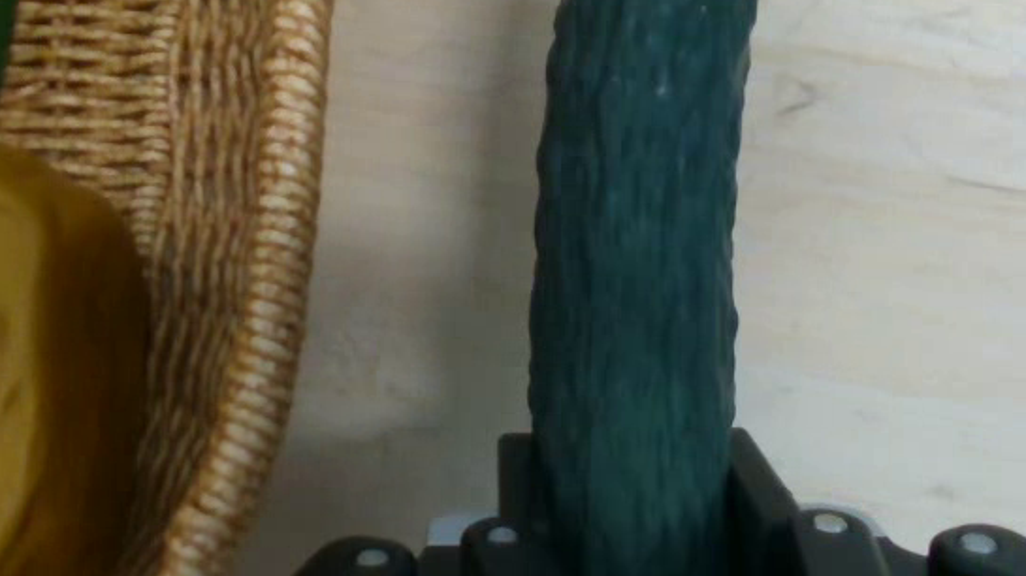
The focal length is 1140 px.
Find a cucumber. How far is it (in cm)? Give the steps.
Location: (644, 255)
Edges: (534, 288), (733, 293)
Size in the image = √((733 - 534)² + (293 - 288)²) = 199 px
Actual size ≈ 3.0 cm
Distance from the camera = focal length · actual size / size in the image = 1140 · 3.0 / 199 = 17.2 cm
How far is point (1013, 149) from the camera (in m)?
0.251
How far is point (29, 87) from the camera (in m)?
0.257
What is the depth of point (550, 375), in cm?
17.4
